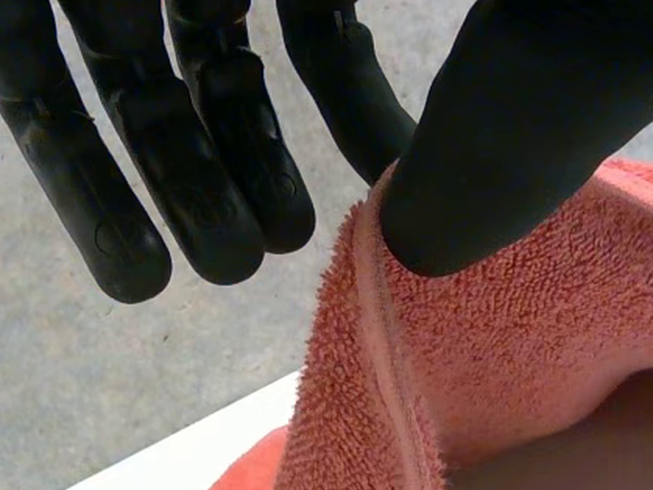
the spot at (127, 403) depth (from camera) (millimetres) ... 637
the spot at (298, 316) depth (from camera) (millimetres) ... 704
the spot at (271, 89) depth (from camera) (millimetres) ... 694
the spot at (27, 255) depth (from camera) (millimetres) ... 605
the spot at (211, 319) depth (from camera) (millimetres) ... 668
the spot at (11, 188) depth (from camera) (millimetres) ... 601
